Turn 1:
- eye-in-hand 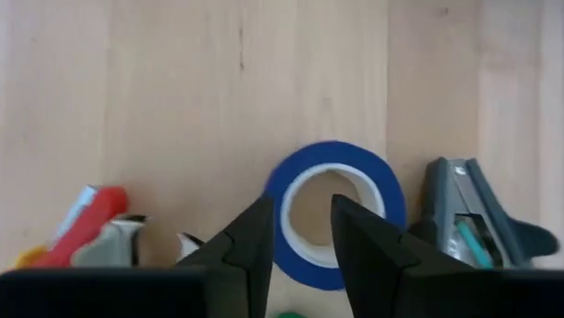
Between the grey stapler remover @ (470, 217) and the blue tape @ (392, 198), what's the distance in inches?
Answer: 1.6 in
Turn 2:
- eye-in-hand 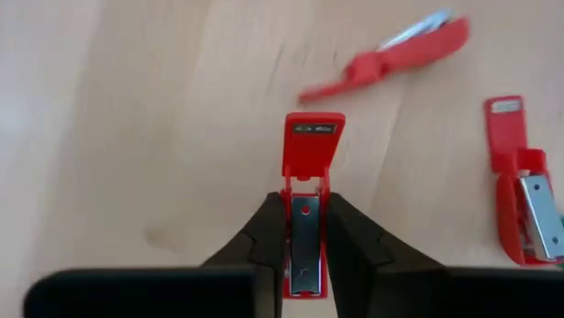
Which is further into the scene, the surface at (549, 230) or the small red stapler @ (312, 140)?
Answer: the surface at (549, 230)
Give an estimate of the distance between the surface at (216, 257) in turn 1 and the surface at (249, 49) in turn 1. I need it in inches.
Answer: 4.5 in
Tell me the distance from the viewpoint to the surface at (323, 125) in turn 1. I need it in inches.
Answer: 5.8 in
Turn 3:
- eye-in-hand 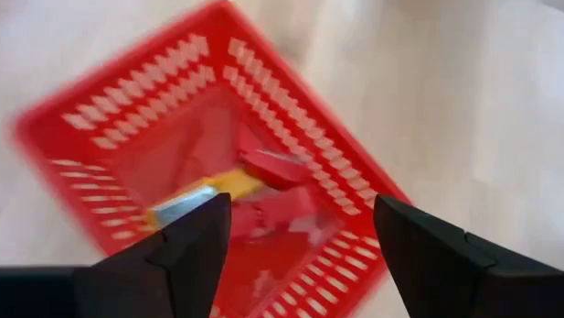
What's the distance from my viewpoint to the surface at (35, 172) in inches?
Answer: 6.4 in
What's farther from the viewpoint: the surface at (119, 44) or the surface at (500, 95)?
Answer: the surface at (500, 95)
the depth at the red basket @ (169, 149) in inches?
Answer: 7.0 in
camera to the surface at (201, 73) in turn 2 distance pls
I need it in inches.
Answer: 4.9 in
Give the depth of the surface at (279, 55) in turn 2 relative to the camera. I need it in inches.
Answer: 5.0 in
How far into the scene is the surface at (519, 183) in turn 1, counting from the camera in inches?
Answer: 6.0 in
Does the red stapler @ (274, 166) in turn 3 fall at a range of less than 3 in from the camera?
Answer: no
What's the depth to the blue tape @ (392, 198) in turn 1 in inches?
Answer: 5.0 in
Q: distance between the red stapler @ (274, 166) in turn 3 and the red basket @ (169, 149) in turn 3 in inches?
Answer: 2.5 in
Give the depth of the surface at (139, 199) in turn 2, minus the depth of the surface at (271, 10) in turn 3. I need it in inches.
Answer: -3.5 in
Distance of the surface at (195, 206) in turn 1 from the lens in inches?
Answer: 5.6 in
